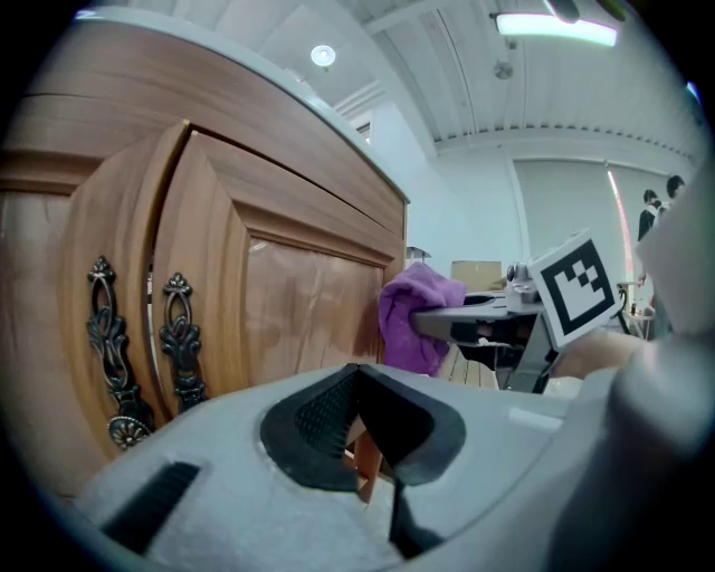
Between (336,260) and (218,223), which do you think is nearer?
(218,223)

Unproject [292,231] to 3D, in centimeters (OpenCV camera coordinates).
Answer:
(-4.8, -3.7, 11.6)

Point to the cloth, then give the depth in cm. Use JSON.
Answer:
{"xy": [400, 339], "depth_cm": 18.7}

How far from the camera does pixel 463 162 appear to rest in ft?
6.421

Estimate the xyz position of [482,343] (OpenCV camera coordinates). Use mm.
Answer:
(109, 54, 124)

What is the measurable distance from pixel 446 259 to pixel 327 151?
2.344 meters

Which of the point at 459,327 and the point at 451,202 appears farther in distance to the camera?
the point at 451,202

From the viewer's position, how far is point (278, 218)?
105 mm

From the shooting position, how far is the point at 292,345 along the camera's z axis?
0.399ft

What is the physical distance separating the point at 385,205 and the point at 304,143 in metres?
0.140

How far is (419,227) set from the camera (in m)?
2.364

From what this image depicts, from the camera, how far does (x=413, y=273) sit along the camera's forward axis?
0.603ft

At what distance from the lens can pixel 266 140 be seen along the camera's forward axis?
0.287ft

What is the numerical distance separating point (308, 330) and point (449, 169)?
9.762ft

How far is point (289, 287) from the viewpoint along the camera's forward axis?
0.120 m

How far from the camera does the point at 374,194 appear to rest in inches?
7.86

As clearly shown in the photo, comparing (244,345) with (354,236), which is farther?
(354,236)

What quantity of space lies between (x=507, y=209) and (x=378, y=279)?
2.570m
